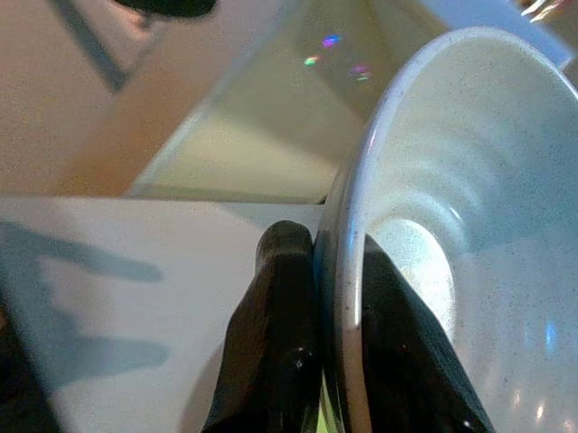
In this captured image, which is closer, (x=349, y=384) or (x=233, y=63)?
(x=349, y=384)

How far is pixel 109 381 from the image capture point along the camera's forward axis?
214mm

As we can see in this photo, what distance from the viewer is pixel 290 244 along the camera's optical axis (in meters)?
0.079

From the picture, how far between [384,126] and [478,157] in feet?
0.302

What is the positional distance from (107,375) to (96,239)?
105 mm

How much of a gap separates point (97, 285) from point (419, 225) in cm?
21.6

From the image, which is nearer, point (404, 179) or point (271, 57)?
point (404, 179)

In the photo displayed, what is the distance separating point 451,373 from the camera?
0.056 metres

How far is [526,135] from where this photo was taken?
0.134 meters

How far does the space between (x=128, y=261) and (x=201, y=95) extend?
203mm

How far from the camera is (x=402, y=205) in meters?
0.141

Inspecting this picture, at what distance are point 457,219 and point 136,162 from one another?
1.231ft

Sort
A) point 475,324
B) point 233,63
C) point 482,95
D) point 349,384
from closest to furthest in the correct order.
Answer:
point 349,384
point 482,95
point 475,324
point 233,63

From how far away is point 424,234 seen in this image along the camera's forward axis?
146mm

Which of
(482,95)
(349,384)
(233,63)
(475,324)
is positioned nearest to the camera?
(349,384)

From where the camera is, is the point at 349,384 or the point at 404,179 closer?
the point at 349,384

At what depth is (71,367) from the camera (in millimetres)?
204

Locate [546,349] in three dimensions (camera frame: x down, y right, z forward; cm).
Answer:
(5.5, 10.4, 14.7)

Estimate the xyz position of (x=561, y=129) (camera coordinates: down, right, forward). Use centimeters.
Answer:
(-2.9, 9.5, 12.8)

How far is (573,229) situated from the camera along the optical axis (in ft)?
0.471

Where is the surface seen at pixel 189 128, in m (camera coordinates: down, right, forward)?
(-0.098, -0.116, 0.427)

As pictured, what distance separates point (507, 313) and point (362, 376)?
12.3 cm

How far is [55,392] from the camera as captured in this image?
19.1 cm
